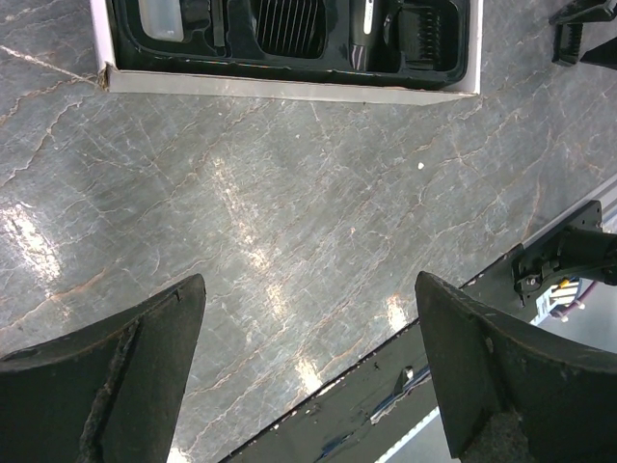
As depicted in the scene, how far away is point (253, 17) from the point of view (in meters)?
0.216

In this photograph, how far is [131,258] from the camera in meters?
0.252

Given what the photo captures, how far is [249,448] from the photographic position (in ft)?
1.042

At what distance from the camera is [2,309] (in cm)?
22.1

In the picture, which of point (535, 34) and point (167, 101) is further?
point (535, 34)

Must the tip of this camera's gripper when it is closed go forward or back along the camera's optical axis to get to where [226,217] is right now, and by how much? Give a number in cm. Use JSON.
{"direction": "forward", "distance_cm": 13.1}

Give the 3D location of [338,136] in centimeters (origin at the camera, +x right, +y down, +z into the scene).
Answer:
(2.1, -8.1, 31.7)

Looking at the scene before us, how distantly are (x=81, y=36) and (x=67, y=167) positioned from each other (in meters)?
0.078

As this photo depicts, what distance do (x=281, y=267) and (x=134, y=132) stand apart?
145mm

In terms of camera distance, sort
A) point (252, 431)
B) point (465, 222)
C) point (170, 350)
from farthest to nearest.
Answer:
point (465, 222)
point (252, 431)
point (170, 350)

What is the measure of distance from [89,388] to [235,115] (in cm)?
23.0

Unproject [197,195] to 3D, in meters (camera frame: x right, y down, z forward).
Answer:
(-0.083, -0.027, 0.267)

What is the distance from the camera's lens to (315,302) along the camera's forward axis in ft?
1.085

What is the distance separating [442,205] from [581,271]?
0.743ft

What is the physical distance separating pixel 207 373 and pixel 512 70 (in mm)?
436

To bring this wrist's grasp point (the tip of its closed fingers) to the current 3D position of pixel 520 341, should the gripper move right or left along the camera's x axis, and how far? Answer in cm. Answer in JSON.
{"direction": "right", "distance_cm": 4.5}

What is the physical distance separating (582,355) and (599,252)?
0.479 metres

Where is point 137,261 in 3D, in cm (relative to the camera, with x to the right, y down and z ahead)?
(-11.9, 2.0, 25.4)

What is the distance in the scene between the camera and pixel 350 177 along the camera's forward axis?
12.98 inches

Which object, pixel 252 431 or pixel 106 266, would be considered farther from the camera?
pixel 252 431

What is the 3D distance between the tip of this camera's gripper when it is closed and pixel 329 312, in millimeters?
198

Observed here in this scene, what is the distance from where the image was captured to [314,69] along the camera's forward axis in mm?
235

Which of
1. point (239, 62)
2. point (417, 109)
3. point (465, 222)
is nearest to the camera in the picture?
point (239, 62)

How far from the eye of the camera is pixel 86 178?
0.233 metres

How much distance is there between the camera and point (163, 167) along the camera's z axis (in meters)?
0.254

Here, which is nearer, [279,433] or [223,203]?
[223,203]

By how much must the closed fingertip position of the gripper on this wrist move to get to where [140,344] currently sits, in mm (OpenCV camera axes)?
(-41, 9, -57)
